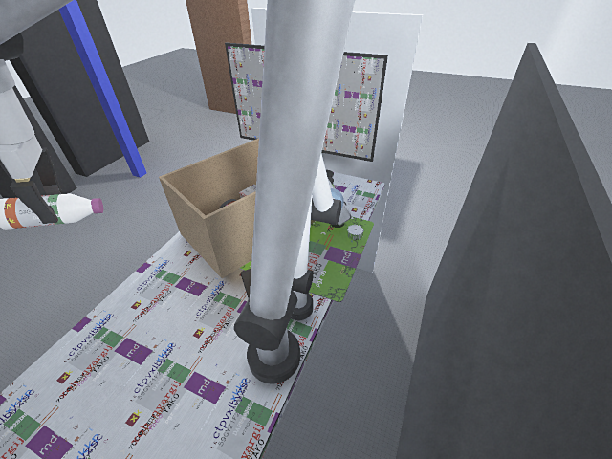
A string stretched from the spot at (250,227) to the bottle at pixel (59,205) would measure 41.6 centimeters.
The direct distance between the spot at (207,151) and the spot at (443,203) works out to 198.8 centimeters.
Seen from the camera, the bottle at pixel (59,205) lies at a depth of 57.7 centimeters.
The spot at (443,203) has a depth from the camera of 214.3 centimeters.
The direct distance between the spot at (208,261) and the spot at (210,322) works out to 19.2 centimeters.
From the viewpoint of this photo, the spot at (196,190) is 98.1 centimeters away.
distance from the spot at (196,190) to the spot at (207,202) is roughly 6.1 centimeters
